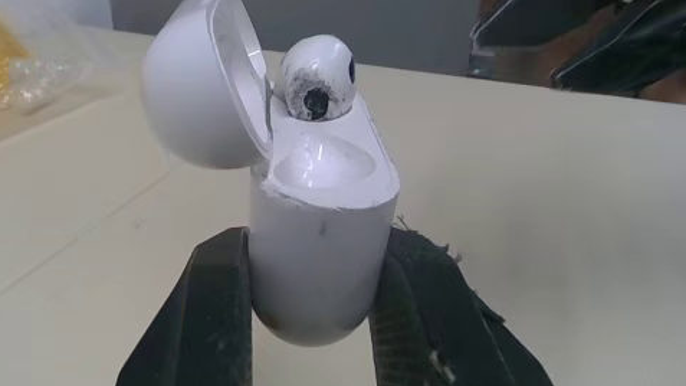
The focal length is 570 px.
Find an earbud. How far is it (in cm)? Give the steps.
Pixel: (317, 68)
Opposite edges: (318, 36), (318, 120)
Span in pixels = 120 - 36 = 84 px
Real span: about 1.2 cm
Depth = focal length * real span / span in pixels = 570 * 1.2 / 84 = 8.1 cm
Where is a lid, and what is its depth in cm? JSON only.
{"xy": [206, 85], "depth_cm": 7.0}
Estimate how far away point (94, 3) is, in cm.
84.4
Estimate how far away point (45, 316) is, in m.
0.269
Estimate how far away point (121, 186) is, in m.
0.384
